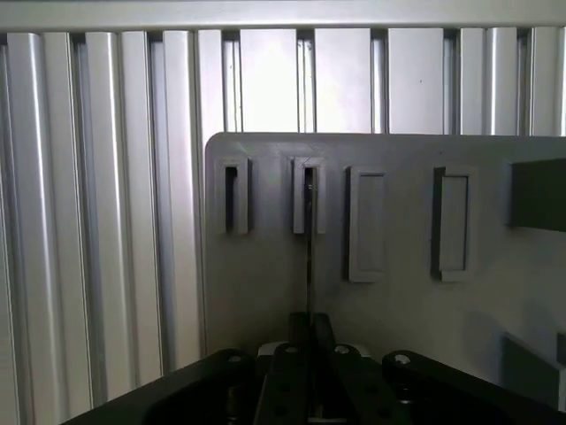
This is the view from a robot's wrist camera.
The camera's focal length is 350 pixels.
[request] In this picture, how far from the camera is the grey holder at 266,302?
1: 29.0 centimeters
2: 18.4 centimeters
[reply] 2: 18.4 centimeters
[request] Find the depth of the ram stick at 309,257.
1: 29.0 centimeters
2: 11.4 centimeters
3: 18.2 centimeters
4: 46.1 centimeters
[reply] 3: 18.2 centimeters
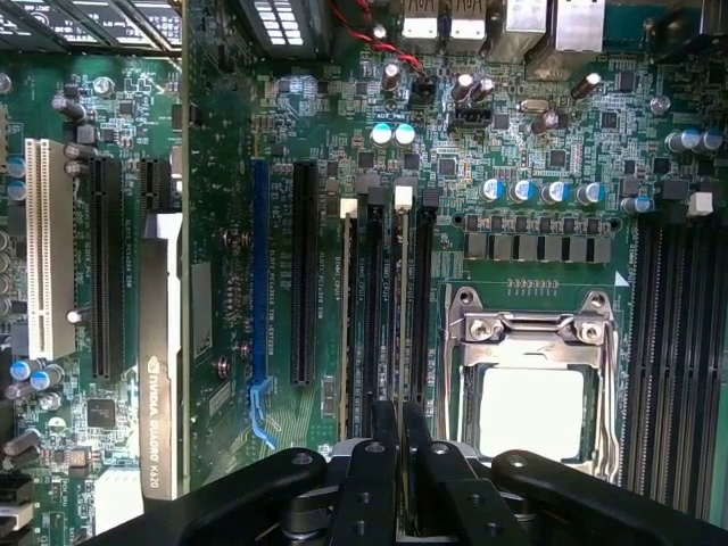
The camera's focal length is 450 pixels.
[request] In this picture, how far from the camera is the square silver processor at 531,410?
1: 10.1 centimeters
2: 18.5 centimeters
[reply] 2: 18.5 centimeters
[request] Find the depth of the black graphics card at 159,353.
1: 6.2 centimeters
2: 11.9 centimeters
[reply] 2: 11.9 centimeters
